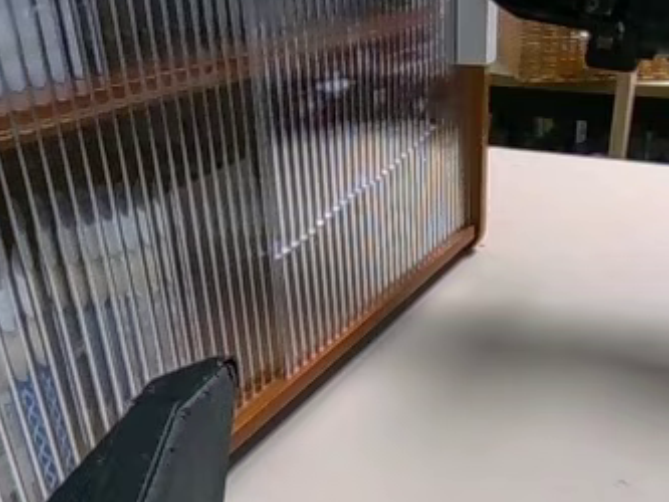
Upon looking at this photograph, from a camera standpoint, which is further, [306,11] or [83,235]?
[306,11]

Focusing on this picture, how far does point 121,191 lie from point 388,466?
157 millimetres

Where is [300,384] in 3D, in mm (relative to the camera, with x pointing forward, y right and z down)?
(397, -17, 68)

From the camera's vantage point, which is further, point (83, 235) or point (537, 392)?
point (537, 392)

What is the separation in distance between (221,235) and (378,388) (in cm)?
11.7

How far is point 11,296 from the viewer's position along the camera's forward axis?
26.6 centimetres

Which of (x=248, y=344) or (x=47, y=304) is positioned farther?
(x=248, y=344)

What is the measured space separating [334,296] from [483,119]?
0.184 meters

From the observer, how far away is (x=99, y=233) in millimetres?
294

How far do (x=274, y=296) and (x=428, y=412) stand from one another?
0.094 metres

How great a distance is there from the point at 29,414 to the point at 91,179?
8.4 centimetres

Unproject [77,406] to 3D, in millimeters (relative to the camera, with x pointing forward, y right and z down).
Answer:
(292, -93, 57)

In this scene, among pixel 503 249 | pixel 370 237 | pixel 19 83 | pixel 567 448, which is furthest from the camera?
pixel 503 249

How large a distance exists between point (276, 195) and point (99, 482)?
1.006ft

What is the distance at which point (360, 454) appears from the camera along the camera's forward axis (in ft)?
1.140

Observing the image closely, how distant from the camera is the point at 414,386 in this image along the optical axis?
0.402 m

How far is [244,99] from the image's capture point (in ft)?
1.155

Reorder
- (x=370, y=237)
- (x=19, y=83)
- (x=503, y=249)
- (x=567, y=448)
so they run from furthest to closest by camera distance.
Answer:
1. (x=503, y=249)
2. (x=370, y=237)
3. (x=567, y=448)
4. (x=19, y=83)

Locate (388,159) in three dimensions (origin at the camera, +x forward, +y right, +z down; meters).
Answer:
(0.465, 0.032, -0.052)

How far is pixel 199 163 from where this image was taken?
334 millimetres

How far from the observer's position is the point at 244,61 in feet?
1.147

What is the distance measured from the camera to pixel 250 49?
35.2 centimetres

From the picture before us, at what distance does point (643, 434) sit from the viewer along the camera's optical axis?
13.67 inches
